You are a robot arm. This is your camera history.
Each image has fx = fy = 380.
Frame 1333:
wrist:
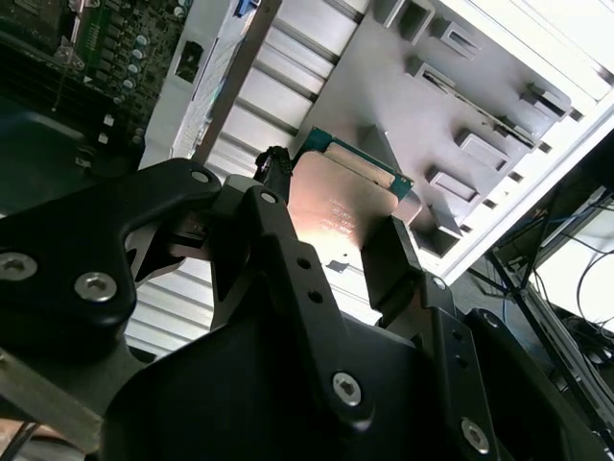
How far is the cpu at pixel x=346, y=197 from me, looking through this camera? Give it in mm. 151
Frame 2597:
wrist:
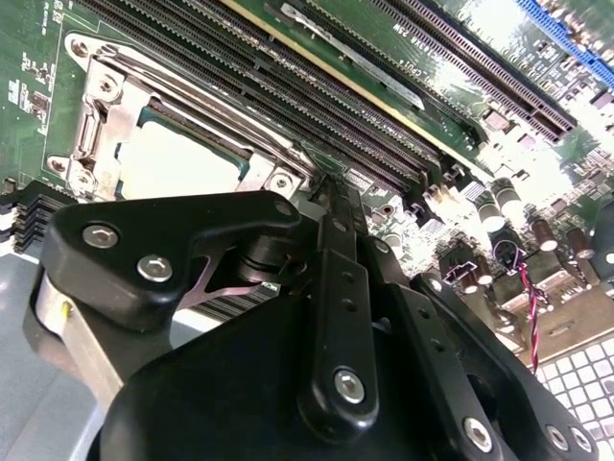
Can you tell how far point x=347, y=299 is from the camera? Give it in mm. 86
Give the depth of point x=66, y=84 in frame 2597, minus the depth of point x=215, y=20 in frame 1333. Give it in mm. -46
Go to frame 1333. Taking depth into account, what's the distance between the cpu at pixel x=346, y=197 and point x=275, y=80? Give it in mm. 250
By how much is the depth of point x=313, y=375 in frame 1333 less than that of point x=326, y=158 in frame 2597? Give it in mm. 80
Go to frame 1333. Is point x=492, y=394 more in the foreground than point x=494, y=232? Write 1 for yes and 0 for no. 1
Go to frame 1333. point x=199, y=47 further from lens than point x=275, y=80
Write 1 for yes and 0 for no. 0
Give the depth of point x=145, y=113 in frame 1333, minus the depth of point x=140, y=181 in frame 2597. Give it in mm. 206
